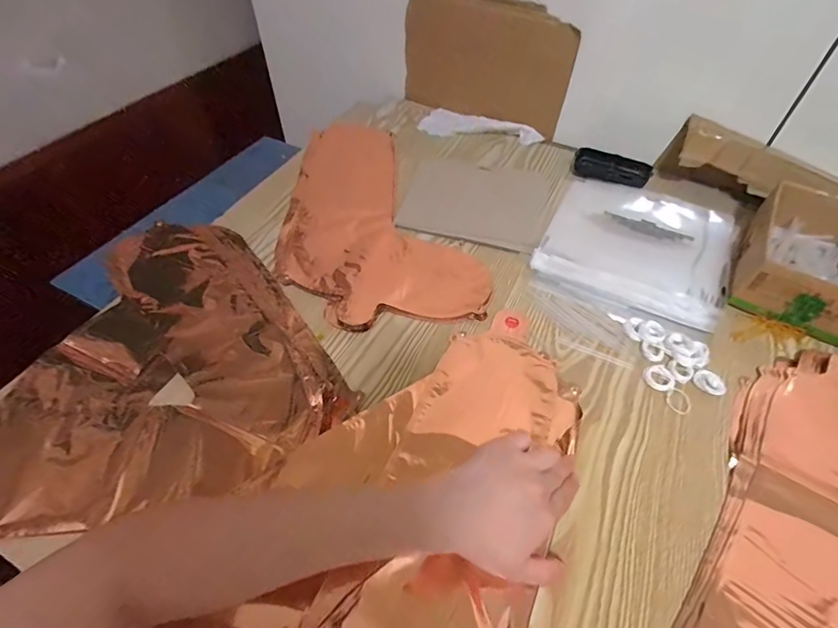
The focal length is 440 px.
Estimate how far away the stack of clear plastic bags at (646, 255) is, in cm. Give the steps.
Edge pixels: (548, 225), (728, 278)
Actual span ≈ 24.1 cm
Apparent span = √((728 - 548)² + (278 - 225)²) = 188 px
Distance from the camera = focal length × actual span / apparent span = 440 × 24.1 / 188 = 56.4 cm
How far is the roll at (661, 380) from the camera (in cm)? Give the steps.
Edge pixels: (642, 378), (675, 378)
Actual span ≈ 3.2 cm
Apparent span = 675 - 642 = 33 px
Distance from the camera = focal length × actual span / apparent span = 440 × 3.2 / 33 = 42.7 cm
